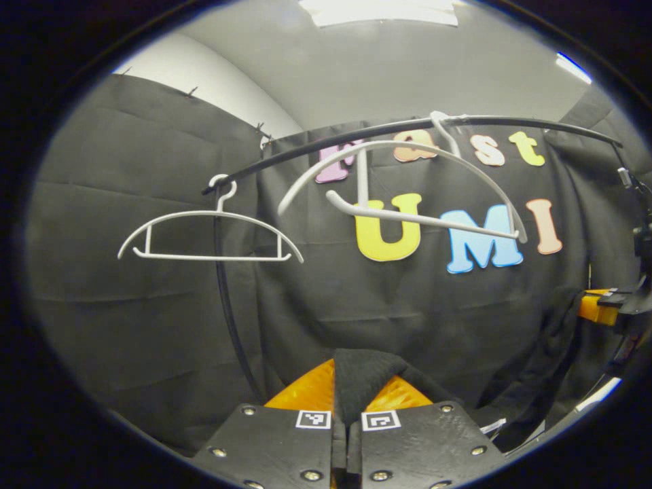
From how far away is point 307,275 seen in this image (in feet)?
3.198

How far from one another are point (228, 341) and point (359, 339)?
0.584 m

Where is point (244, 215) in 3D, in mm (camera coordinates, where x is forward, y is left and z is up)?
(1093, 438, 174)

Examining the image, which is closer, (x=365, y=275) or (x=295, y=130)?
(x=365, y=275)

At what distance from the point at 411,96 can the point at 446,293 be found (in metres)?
2.575

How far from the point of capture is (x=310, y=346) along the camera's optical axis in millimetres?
886

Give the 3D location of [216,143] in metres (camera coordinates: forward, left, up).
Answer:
(0.950, 0.607, 0.613)

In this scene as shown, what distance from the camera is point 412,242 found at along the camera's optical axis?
2.837 ft

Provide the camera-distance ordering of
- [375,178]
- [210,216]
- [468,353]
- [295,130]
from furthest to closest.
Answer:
[295,130] > [375,178] > [210,216] > [468,353]

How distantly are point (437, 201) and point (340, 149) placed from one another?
630 mm

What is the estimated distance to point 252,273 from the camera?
1018 millimetres

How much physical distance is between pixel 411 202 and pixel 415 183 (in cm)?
12.1

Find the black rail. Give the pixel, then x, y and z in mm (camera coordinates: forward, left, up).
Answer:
[400,128], at (267, -106, 199)

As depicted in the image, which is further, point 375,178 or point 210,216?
point 375,178

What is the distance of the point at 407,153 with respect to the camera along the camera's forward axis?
99.3 cm

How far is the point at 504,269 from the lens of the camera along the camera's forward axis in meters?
0.659

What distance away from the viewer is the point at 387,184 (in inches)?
39.51

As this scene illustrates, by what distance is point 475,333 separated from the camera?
666 mm
